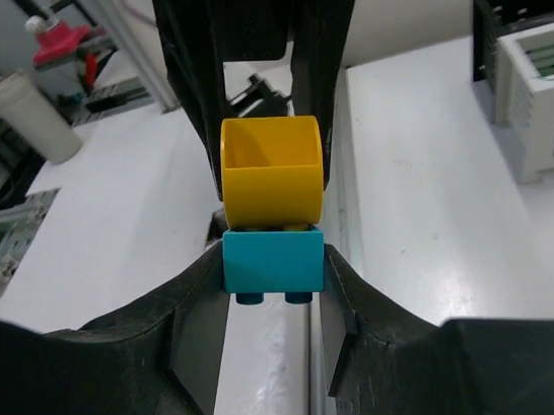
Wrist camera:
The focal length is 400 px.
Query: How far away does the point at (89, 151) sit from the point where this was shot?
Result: 84.6 cm
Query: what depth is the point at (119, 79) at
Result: 103.8 cm
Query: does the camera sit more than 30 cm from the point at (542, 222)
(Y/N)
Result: Y
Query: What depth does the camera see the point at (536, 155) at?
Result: 41.0 cm
